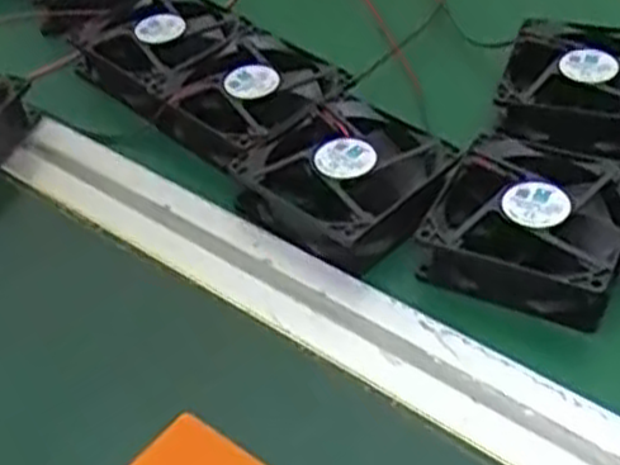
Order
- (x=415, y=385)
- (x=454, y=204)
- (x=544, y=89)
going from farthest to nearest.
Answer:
1. (x=544, y=89)
2. (x=454, y=204)
3. (x=415, y=385)

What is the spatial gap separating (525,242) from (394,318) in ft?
0.21

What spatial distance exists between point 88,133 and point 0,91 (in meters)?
0.05

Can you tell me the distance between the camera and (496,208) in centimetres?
40.9

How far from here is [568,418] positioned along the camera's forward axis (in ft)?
1.16

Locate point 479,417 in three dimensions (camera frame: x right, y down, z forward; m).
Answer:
(0.064, 0.070, 0.360)

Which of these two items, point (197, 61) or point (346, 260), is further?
point (197, 61)

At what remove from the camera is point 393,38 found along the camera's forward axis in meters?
0.53

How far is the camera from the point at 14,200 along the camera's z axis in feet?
1.60

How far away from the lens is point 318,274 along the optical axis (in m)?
0.41

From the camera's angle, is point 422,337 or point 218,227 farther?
point 218,227

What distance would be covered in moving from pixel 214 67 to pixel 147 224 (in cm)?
11.0

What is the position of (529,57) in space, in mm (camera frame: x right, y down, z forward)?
(111, -89, 483)

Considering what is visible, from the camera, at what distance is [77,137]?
0.51m

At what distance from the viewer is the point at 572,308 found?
0.39 metres

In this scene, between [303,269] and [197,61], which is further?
[197,61]

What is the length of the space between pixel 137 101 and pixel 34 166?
0.215ft

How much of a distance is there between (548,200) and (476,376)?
0.285ft

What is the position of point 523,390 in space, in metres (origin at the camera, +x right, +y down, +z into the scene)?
(0.082, 0.061, 0.365)

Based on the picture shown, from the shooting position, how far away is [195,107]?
498 mm

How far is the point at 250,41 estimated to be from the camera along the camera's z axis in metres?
0.52

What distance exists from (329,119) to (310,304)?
0.341 feet

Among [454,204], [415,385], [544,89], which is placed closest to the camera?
[415,385]
